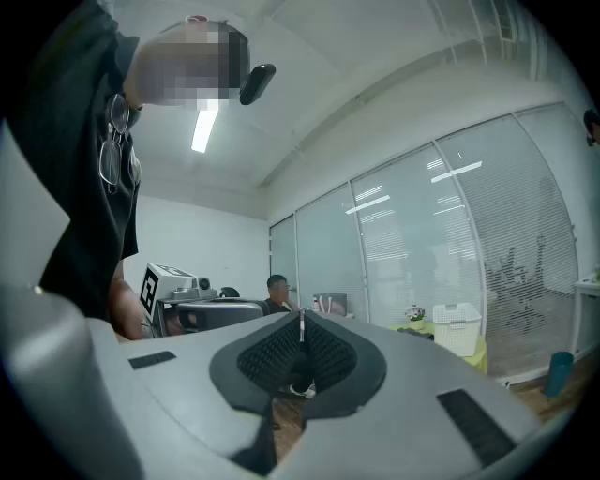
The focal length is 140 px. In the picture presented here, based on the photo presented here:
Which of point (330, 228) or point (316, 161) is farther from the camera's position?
point (316, 161)

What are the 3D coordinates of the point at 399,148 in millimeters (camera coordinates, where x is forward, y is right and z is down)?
(1200, 1078, -992)

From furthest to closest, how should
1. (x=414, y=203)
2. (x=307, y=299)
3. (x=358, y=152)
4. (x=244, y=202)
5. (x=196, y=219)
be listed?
(x=244, y=202) > (x=196, y=219) > (x=307, y=299) > (x=358, y=152) > (x=414, y=203)

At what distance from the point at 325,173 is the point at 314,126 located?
80.7 centimetres

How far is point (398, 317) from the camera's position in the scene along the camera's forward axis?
107.3cm

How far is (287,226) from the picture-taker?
262.6 cm

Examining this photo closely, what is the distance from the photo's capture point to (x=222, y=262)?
240.6 centimetres

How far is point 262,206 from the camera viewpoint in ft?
10.538

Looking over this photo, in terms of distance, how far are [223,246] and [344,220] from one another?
7.151 feet

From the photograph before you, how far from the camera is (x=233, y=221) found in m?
2.718

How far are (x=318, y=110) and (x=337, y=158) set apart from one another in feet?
2.602

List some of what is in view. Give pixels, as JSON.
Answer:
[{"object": "glass wall", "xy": [525, 245]}]

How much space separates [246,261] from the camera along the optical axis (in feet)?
8.769

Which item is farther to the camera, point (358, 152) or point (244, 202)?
point (244, 202)

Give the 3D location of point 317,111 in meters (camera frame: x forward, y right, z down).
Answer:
(1.631, 0.239, -1.864)

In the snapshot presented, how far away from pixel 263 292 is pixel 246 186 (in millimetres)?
2397

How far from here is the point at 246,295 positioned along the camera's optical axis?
249.4 cm

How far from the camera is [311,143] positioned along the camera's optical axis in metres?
2.342
